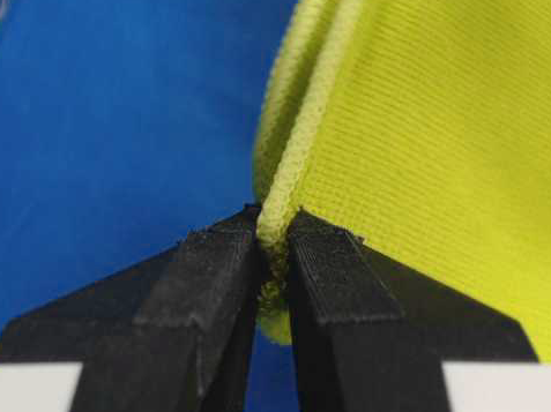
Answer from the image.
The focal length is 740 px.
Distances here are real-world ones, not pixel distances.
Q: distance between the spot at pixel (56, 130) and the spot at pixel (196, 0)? 6.0 centimetres
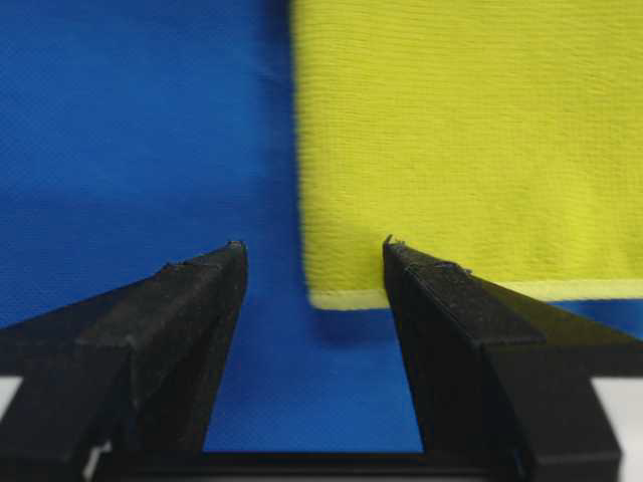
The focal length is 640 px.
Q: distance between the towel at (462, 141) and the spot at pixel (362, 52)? 3.4 centimetres
